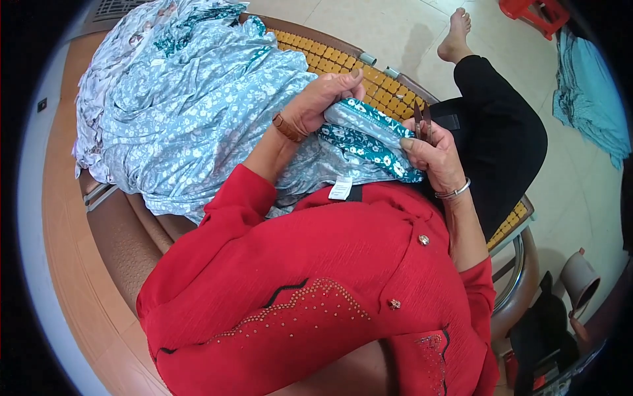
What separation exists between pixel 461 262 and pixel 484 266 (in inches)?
1.79

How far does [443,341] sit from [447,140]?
0.740 ft

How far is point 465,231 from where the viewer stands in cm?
24.4

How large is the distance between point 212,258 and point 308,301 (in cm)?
8.4

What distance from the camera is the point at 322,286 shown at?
0.128m

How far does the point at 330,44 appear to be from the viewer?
1.165ft

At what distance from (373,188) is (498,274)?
534 millimetres

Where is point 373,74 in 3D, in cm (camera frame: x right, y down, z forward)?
(9.9, -28.1, 36.6)

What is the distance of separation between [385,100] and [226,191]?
35.4 cm

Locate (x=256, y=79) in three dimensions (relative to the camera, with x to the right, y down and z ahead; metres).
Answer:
(-0.115, -0.199, 0.264)

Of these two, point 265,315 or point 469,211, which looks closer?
point 265,315

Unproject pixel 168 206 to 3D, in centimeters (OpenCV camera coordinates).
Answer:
(-29.0, 0.4, 28.5)

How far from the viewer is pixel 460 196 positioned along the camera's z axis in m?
0.230

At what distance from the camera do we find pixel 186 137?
0.256 m

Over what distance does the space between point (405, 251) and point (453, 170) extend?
132mm

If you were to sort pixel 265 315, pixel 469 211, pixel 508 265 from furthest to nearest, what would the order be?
pixel 508 265 > pixel 469 211 > pixel 265 315

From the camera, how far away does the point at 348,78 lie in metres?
0.208

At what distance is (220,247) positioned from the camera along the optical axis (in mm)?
148

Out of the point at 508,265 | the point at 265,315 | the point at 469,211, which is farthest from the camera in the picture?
the point at 508,265

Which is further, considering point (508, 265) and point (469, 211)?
point (508, 265)

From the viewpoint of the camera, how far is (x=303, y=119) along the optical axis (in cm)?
24.1

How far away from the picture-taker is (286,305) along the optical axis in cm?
11.7
